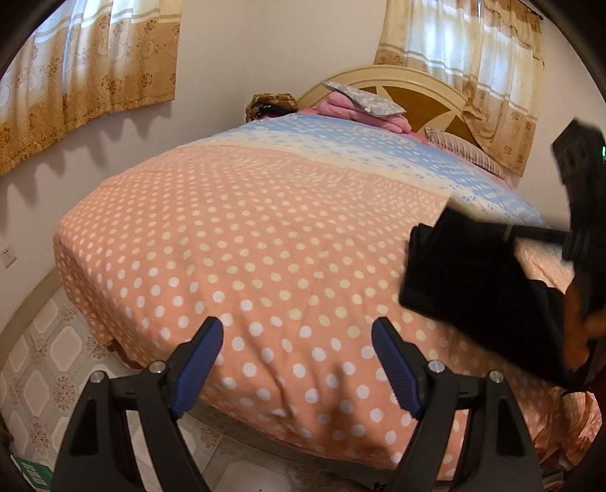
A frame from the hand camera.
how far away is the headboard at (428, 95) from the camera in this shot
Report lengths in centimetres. 121.3 centimetres or so.
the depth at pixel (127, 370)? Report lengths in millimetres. 586 millimetres or so.
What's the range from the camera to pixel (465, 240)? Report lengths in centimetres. Approximately 15.8 centimetres.
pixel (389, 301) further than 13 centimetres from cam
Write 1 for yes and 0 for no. 1
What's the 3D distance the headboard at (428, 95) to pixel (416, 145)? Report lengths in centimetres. approx 84.5 centimetres
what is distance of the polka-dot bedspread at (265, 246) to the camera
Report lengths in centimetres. I'd estimate 22.1 centimetres.
